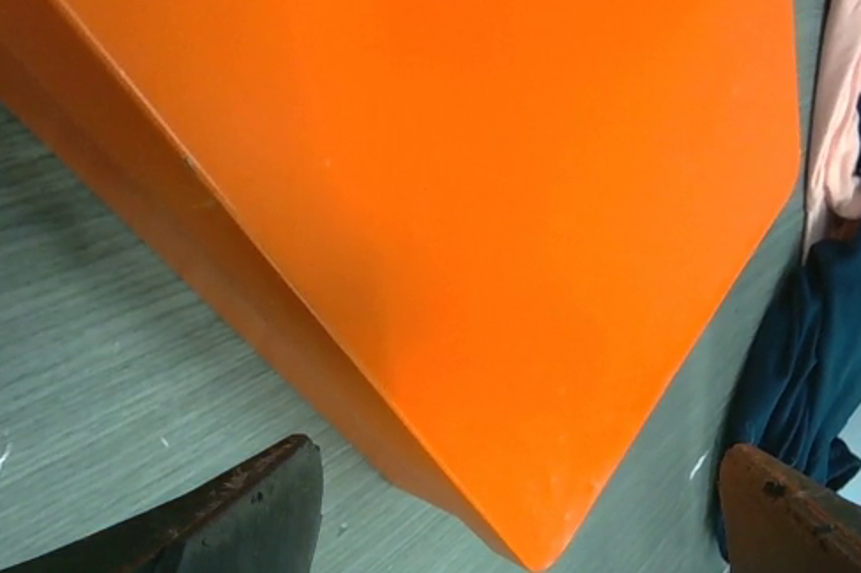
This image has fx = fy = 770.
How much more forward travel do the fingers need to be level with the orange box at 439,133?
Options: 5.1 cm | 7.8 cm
5.1 cm
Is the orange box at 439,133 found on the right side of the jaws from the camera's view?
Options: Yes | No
No
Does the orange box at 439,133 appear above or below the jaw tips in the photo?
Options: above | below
above
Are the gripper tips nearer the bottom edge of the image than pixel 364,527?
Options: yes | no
no
